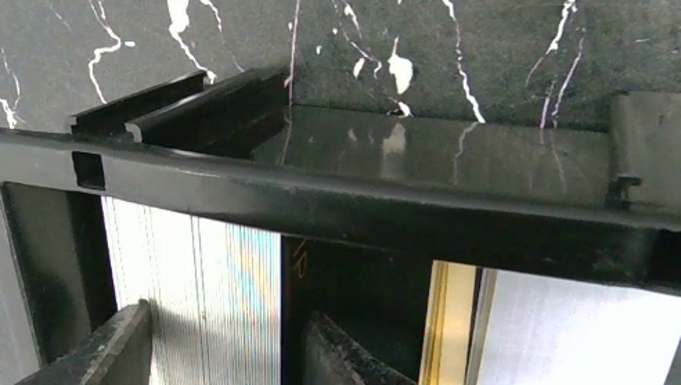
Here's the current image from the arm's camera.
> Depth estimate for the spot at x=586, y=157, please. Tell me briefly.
That's 12.7 centimeters.
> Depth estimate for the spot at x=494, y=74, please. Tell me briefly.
That's 15.2 centimeters.
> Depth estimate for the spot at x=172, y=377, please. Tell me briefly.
That's 14.3 centimeters.
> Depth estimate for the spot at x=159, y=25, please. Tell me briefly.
That's 17.7 centimeters.
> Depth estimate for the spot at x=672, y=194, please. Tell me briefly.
That's 9.5 centimeters.
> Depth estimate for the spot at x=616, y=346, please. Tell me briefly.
That's 13.3 centimeters.
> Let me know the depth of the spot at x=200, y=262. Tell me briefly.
Close to 12.7 centimeters.
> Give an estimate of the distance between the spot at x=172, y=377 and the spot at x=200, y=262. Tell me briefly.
Roughly 3.7 centimeters.
